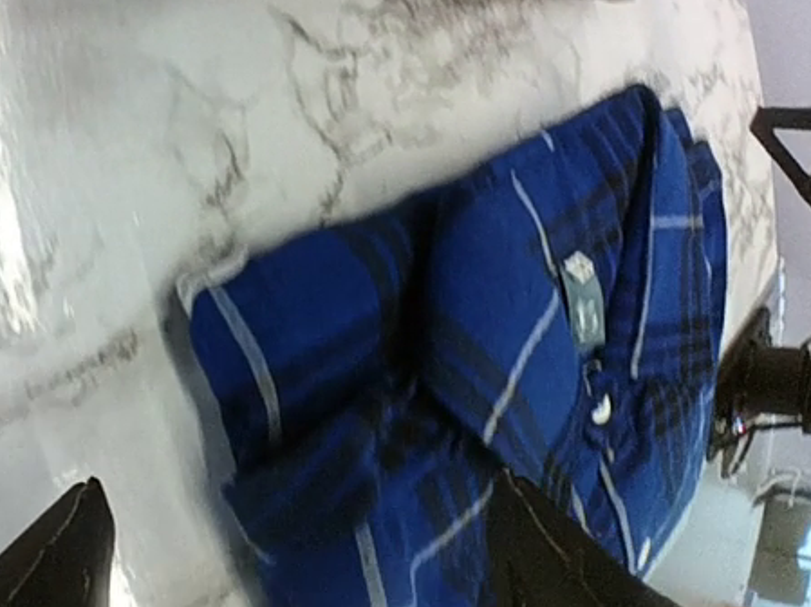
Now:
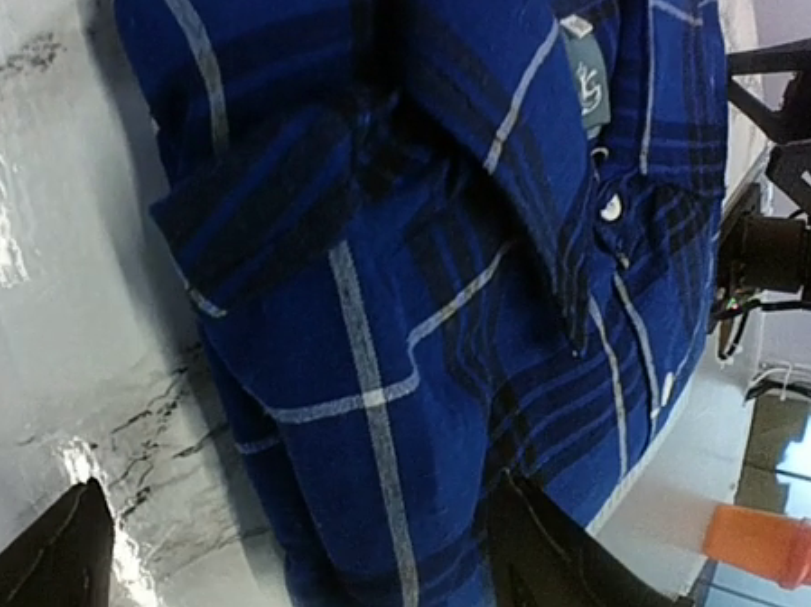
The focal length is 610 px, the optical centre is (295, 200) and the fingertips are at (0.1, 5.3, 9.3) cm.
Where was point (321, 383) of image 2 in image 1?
out of view
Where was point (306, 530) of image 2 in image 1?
out of view
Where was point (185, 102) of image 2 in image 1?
[248, 413]
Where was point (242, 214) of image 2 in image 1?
[292, 504]
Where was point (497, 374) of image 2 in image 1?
[488, 563]
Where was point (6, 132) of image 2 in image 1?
[100, 411]
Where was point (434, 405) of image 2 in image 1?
out of view
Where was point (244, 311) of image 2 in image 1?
[290, 562]
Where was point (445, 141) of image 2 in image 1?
[450, 420]
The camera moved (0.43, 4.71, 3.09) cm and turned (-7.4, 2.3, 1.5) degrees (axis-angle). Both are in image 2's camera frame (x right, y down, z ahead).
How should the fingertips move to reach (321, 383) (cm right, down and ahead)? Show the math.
Same point in image 1: out of view, so can't triangulate
Estimated depth ≈ 10.4 cm
Right of the camera = (x - centre x) * depth / focal length = (321 - 295) * 10.4 / 610 = 0.4 cm
Down from the camera = (y - centre y) * depth / focal length = (383 - 200) * 10.4 / 610 = 3.1 cm
From the fingertips = (right, down, depth) - fingertips = (0.4, 3.1, 10.4) - (0.1, 5.3, 9.3) = (0.3, -2.2, 1.1) cm
Would the fingertips close on that exact spot? no
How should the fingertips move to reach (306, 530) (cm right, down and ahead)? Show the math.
Same point in image 1: out of view, so can't triangulate
Estimated depth ≈ 12.7 cm
Right of the camera ≈ 0.3 cm
Down from the camera ≈ 7.6 cm
From the fingertips = (right, down, depth) - fingertips = (0.3, 7.6, 12.7) - (0.1, 5.3, 9.3) = (0.2, 2.3, 3.4) cm
Would the fingertips close on that exact spot? no
